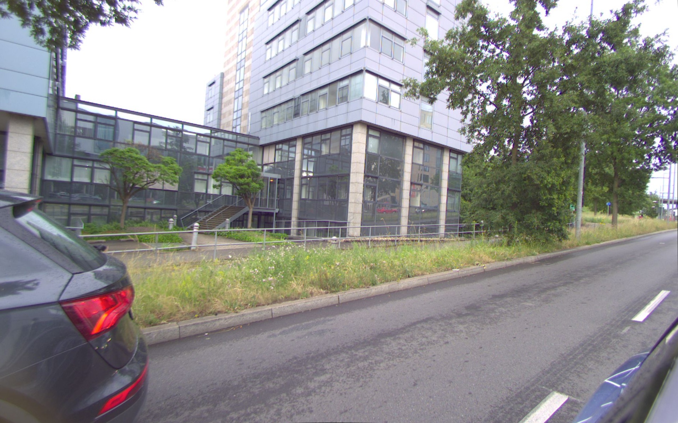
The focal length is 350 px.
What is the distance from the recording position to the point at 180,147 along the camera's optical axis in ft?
101

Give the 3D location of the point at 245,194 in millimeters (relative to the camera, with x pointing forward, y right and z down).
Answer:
(27099, -6903, -970)

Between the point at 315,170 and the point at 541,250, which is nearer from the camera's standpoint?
the point at 541,250

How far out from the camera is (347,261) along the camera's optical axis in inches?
311

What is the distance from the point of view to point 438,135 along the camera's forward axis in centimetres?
2854

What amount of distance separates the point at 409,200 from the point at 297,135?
10777 mm

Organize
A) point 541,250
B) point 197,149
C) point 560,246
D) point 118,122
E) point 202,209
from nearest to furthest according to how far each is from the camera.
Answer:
point 541,250
point 560,246
point 118,122
point 202,209
point 197,149

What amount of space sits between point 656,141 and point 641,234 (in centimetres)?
555

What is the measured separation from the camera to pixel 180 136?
101 feet

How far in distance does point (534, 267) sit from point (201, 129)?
97.2ft

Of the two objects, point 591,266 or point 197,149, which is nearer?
point 591,266

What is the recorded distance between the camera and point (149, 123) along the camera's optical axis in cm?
2920

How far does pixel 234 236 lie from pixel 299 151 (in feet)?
32.3

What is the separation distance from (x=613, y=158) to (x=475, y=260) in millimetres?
20897

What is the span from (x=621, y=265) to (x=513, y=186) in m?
4.60

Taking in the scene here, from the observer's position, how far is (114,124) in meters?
27.7

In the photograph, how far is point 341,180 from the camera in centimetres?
2600

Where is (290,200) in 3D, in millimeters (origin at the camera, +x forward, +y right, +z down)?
(30929, -3886, -617)

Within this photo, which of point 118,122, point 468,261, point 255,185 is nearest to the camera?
point 468,261

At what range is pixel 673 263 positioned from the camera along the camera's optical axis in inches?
402

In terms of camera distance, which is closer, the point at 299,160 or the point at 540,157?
the point at 540,157

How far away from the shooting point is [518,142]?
1358 centimetres

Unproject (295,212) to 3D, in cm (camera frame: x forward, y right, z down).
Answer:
(2999, -338, 40)
